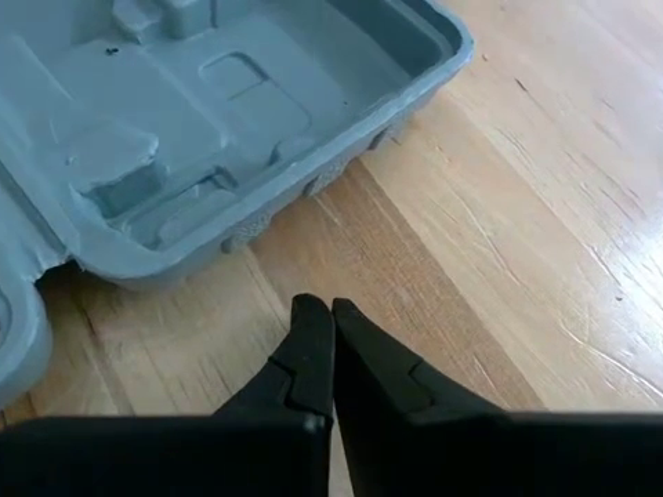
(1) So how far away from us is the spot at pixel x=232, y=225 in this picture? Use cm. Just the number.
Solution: 7.3
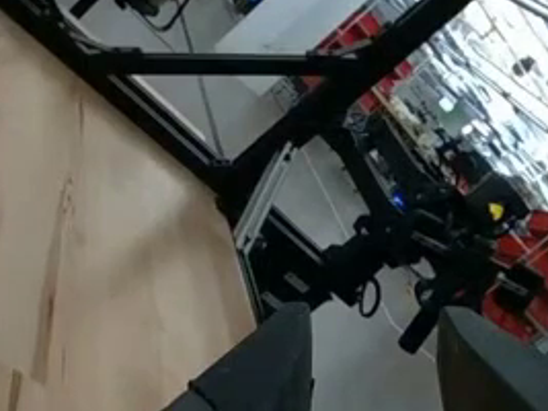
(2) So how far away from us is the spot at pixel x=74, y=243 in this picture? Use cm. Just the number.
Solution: 47.5
